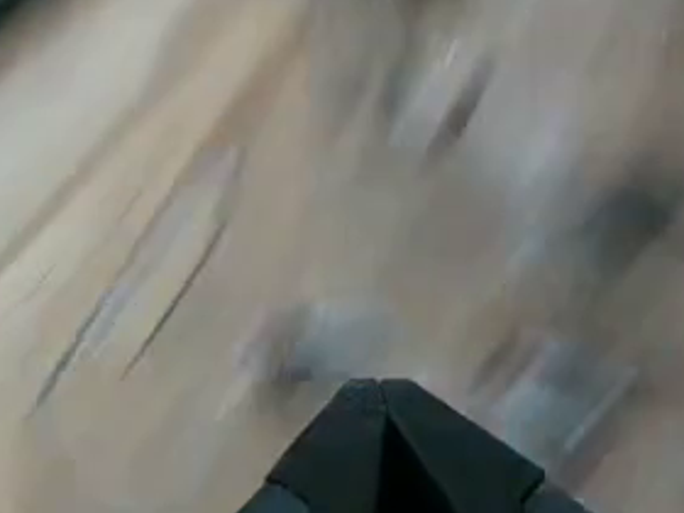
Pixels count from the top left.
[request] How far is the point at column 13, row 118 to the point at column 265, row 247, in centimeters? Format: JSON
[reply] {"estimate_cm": 13.5}
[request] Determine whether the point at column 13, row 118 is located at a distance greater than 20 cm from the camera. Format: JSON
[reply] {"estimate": true}
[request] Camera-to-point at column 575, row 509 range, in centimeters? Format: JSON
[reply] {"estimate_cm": 6.9}
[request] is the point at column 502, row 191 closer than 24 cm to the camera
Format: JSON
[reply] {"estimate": false}
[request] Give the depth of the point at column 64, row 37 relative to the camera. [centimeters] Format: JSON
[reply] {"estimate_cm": 38.8}
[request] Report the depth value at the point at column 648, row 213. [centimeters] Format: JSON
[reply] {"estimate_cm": 35.3}
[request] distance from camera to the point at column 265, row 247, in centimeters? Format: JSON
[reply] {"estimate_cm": 32.8}
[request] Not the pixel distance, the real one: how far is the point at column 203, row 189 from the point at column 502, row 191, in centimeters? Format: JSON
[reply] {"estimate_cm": 13.1}
